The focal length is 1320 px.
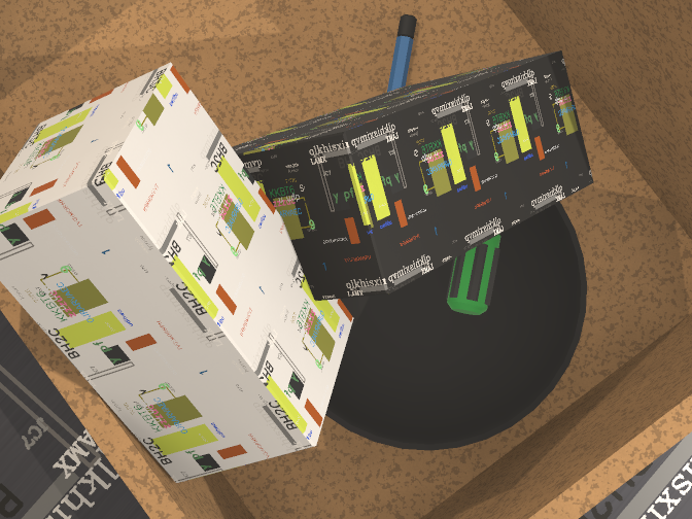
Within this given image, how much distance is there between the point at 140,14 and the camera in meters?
0.728

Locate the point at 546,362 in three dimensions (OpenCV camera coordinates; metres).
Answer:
(0.101, 0.052, 0.670)

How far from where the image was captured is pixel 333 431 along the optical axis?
2.311 ft

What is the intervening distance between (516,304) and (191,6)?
0.242 metres

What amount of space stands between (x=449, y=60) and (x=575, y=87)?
0.070 meters

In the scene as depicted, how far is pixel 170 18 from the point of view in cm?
72.8

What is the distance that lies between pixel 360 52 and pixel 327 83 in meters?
0.026

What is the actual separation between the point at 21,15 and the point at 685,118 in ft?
1.190

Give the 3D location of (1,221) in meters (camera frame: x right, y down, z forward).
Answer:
(-0.116, -0.013, 0.442)

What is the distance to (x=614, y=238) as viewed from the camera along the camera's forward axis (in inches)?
28.27

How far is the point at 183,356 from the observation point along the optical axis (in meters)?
0.466

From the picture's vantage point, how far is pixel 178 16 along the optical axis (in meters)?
0.728

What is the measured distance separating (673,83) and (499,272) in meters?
0.153

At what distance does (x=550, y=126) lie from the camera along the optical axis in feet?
1.919

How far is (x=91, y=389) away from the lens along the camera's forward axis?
489 mm

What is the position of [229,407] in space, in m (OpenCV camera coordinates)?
(-0.042, 0.054, 0.477)

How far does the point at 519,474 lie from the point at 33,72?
1.128 ft

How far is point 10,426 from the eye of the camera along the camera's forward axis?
0.705 m
